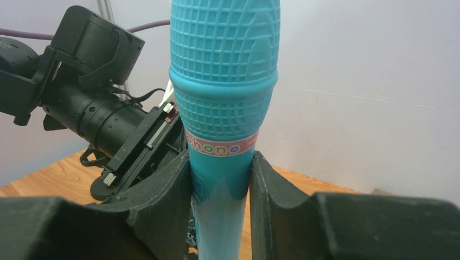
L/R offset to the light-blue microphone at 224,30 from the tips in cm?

right 0.5

